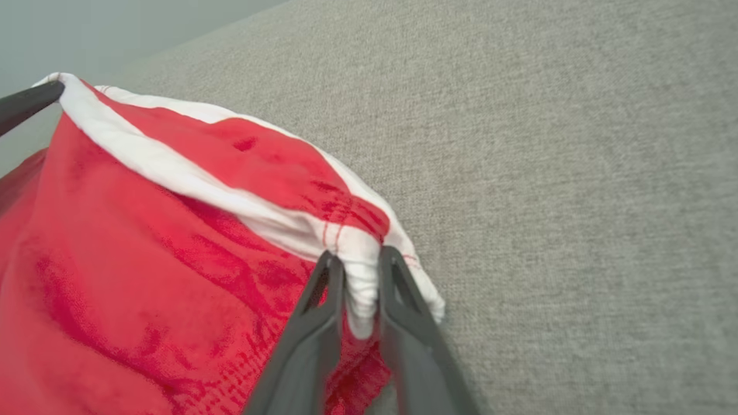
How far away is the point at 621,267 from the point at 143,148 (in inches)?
7.45

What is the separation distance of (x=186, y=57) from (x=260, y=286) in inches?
10.04

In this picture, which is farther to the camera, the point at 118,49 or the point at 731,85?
the point at 118,49

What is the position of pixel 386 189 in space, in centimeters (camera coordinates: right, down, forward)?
(0.6, -0.6, 14.2)

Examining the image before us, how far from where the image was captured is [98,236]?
0.153 metres

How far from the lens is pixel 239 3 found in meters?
0.615

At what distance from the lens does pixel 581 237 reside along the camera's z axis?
4.31 inches

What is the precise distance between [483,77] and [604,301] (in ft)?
0.314

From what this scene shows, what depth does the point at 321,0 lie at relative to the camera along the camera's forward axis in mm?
274

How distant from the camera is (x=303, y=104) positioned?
19.0 centimetres

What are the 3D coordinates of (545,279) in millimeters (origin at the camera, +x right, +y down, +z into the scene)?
(48, 20, 106)

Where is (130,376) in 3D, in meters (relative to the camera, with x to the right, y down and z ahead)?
(-0.080, 0.057, 0.119)

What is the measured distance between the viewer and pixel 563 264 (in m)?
0.107

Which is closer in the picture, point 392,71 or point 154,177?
point 154,177

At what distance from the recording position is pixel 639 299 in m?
0.097

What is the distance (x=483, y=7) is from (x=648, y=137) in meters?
0.103

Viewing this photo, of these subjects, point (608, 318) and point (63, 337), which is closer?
point (608, 318)

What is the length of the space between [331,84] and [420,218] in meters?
0.096

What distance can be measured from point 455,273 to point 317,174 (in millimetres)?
57

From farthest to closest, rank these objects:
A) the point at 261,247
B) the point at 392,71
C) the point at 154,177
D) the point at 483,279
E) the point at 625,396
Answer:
1. the point at 392,71
2. the point at 154,177
3. the point at 261,247
4. the point at 483,279
5. the point at 625,396

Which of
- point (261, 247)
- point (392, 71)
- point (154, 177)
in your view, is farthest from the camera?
point (392, 71)

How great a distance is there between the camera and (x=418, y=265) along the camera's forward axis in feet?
0.374

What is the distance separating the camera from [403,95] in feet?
0.549
